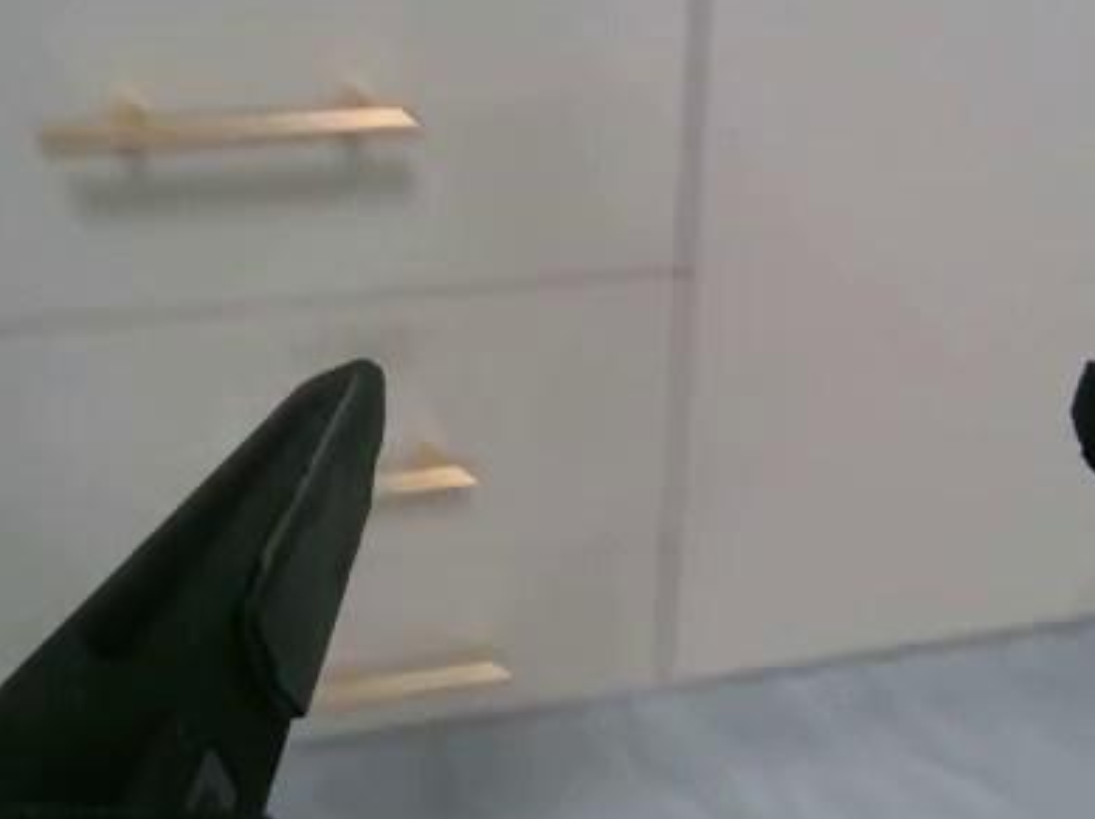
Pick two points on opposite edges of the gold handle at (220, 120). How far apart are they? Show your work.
True size ~ 15.2 cm
Edge pixels: (40, 132), (405, 109)
Apparent size = sqrt((405 - 40)**2 + (132 - 109)**2) = 366 px
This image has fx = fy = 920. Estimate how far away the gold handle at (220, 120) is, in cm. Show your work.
Distance = focal length * true size / apparent size = 920 * 15.2 / 366 = 38.2 cm
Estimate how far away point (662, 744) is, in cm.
89.9
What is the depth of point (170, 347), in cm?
47.0
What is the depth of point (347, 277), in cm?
46.7
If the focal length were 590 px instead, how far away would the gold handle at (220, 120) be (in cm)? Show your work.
Distance = focal length * true size / apparent size = 590 * 15.2 / 366 = 24.5 cm
